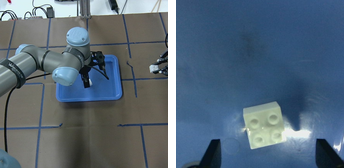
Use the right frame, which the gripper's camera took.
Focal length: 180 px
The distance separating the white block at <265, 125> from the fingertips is 2 cm.
